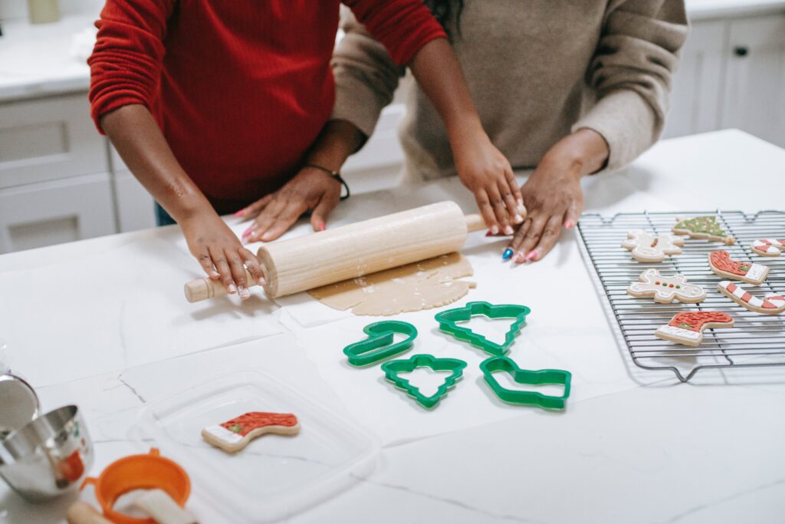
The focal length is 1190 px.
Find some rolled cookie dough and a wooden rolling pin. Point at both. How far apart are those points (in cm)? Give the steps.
Rolled cookie dough: at (401, 288), depth ≈ 137.3 cm
Wooden rolling pin: at (354, 251), depth ≈ 136.6 cm
Difference across the image ≈ 6.9 cm
Depth difference = 137.3 - 136.6 = 0.7 cm
Straight-line distance = sqrt(difference across the image^2 + depth difference^2) = sqrt(6.9^2 + 0.7^2) = 6.9 cm
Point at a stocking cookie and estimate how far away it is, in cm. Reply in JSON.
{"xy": [249, 429], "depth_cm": 111.2}
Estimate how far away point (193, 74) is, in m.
1.47
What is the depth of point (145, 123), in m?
1.37
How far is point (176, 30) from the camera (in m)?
1.43
